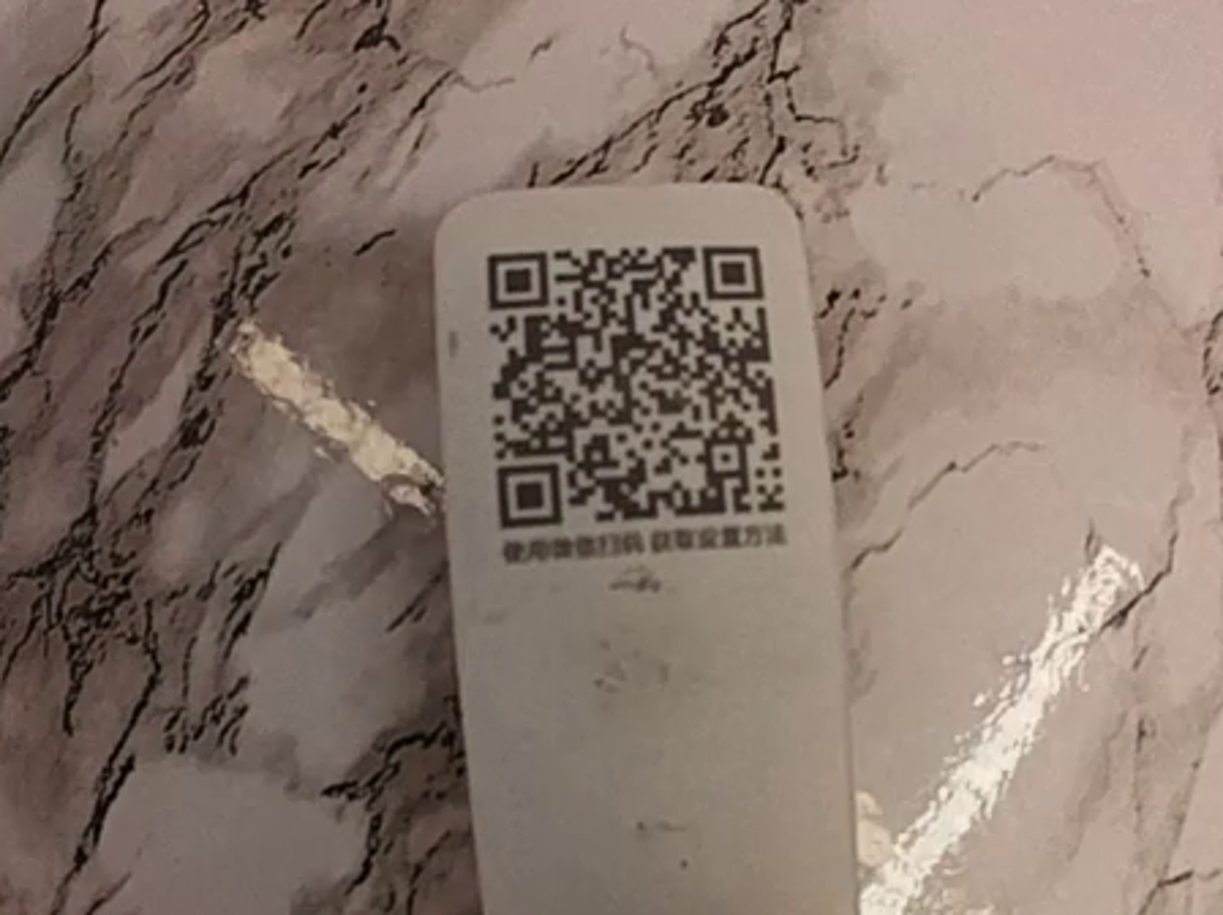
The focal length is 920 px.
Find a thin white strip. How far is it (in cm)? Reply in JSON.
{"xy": [268, 360], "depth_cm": 9.8}
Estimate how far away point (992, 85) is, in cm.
10.9
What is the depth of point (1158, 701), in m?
0.108
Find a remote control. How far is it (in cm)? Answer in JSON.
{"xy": [630, 371], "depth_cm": 8.0}
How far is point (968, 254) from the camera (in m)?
0.107
